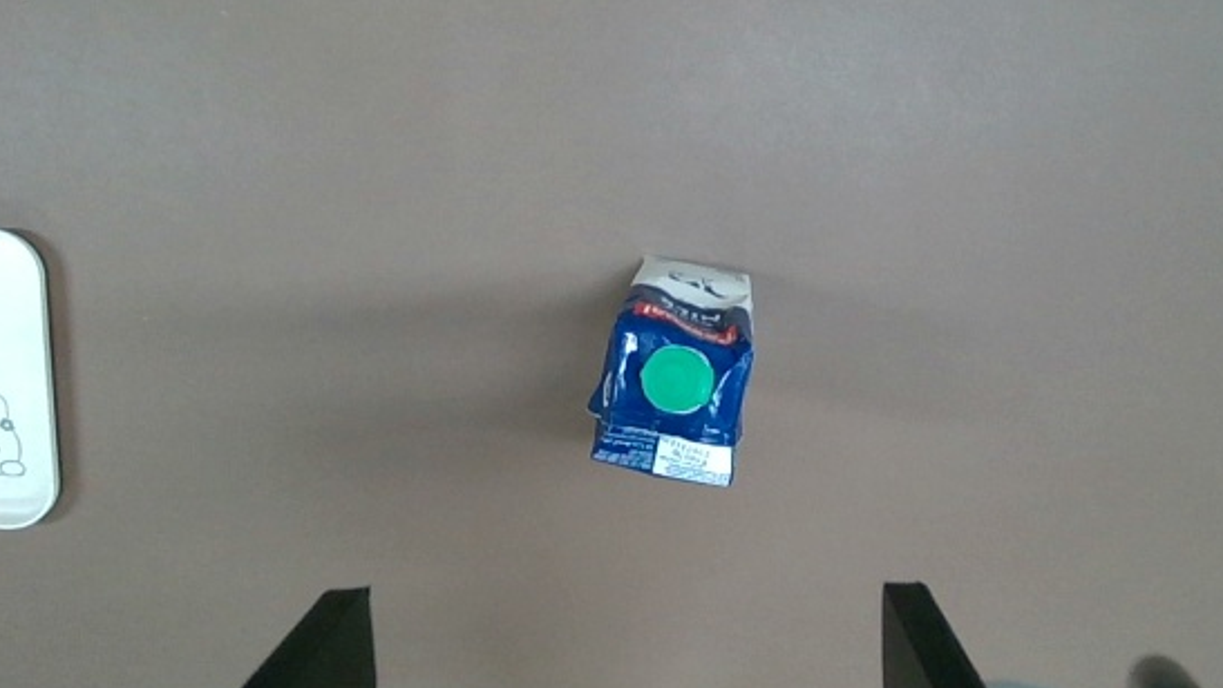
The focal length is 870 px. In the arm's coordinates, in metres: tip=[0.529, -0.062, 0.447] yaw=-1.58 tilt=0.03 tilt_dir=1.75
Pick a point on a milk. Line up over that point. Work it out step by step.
Milk: pixel (680, 380)
Where the gripper would land: (674, 345)
Error right in the picture: about 0.003 m
Error up in the picture: about -0.017 m
Picture right, in the arm's axes = (cos(yaw), sin(yaw)) = (cos(-1.58), sin(-1.58)) = (-0.009, -1.000)
Picture up, in the arm's axes = (-sin(yaw), cos(yaw)) = (1.000, -0.009)
Move = error right * picture right + error up * picture up = 0.003 * (-0.009, -1.000) + (-0.017) * (1.000, -0.009) = (-0.017, -0.003) m
New position = tip + move = (0.529, -0.062) + (-0.017, -0.003) = (0.512, -0.065) m
Distance to move = sqrt((-0.017)^2 + (-0.003)^2) = 0.017 m
Lined up already (within 0.02 m)? 0.017 < 0.02, so yes
